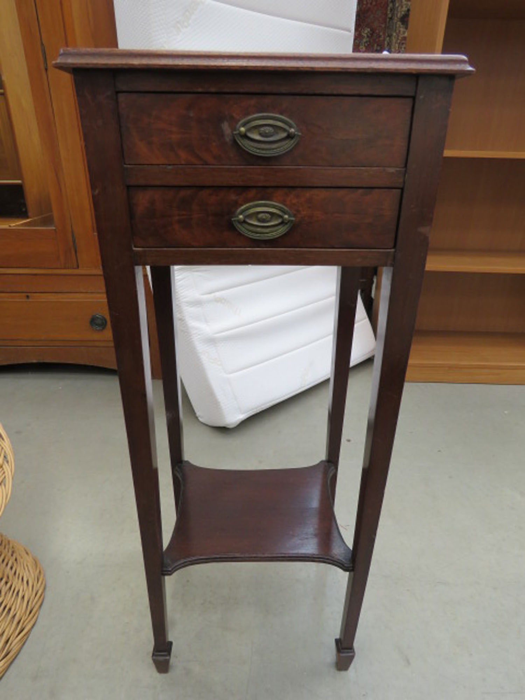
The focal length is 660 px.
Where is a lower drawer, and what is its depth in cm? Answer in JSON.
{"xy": [263, 216], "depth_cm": 70.3}
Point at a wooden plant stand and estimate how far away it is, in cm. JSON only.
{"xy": [261, 209], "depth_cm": 70.0}
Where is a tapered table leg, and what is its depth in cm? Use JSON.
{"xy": [125, 327], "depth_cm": 74.9}
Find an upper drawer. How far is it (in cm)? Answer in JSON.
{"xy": [275, 132], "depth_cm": 67.1}
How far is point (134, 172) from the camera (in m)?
0.681
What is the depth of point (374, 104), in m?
0.662
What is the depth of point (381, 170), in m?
0.685
